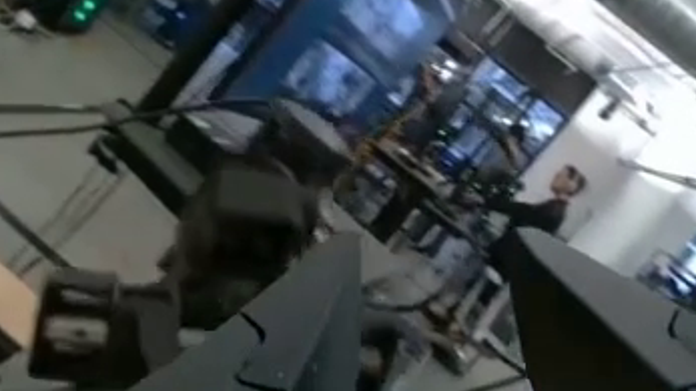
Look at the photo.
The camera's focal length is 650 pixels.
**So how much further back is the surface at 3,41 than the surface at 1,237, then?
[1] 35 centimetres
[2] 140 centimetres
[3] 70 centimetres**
2

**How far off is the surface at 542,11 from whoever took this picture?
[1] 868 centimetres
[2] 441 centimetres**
2

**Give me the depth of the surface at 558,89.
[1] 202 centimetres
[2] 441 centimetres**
2

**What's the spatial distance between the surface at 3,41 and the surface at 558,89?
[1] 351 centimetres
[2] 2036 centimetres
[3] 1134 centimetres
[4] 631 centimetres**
1

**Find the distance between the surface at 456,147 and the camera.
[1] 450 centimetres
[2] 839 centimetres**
1

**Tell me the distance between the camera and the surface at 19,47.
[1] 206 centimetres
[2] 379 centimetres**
2

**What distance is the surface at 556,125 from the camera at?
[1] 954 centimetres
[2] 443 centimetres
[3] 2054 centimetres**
2

